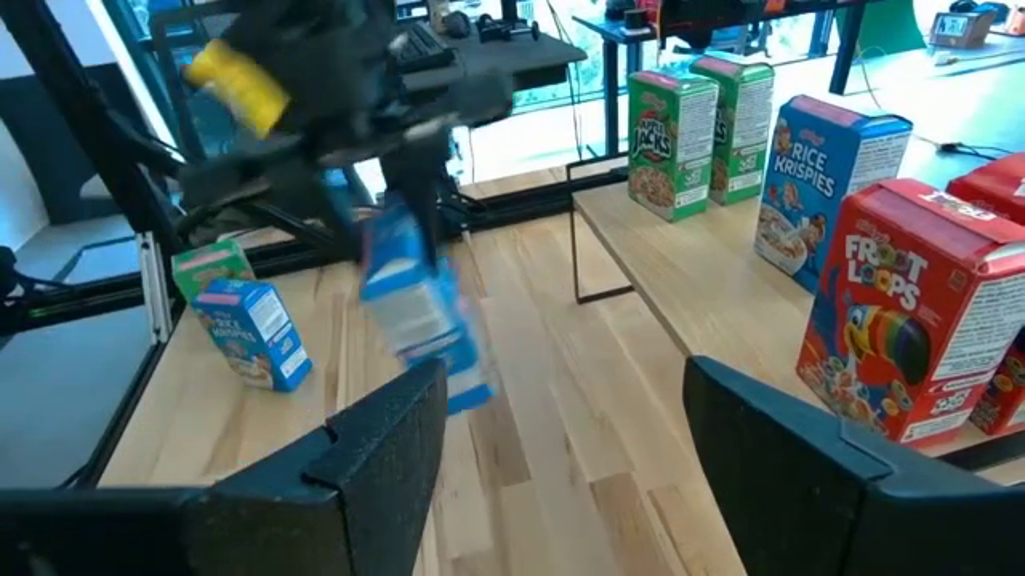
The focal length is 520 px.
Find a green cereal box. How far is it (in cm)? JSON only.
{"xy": [675, 96], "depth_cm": 42.2}
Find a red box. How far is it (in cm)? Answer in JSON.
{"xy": [916, 320], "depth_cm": 22.8}
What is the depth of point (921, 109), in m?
3.138
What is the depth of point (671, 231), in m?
0.476
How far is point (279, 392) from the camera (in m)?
0.574
